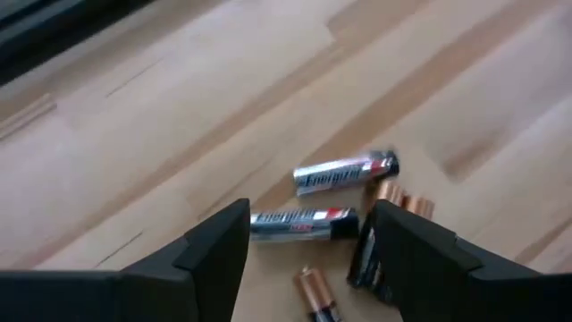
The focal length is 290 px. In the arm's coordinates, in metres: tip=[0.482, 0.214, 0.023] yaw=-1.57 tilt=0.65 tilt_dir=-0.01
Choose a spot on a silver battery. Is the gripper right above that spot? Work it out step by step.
Silver battery: at (302, 223)
Going straight down, the gripper lands at: (310, 219)
Offset right in the picture ≈ -0.004 m
Offset up in the picture ≈ -0.002 m
Picture right, in the arm's axes = (cos(yaw), sin(yaw)) = (cos(-1.57), sin(-1.57)) = (0.001, -1.000)
Picture up, in the arm's axes = (-sin(yaw), cos(yaw)) = (1.000, 0.001)
Move = offset right × picture right + offset up × picture up = -0.004 × (0.001, -1.000) + (-0.002) × (1.000, 0.001) = (-0.002, 0.004) m
Target = tip + move = (0.482, 0.214) + (-0.002, 0.004) = (0.480, 0.218) m
Length of the move = √((-0.002)² + 0.004²) = 0.004 m
Lined up (within 0.02 m)? 0.004 < 0.02, so yes
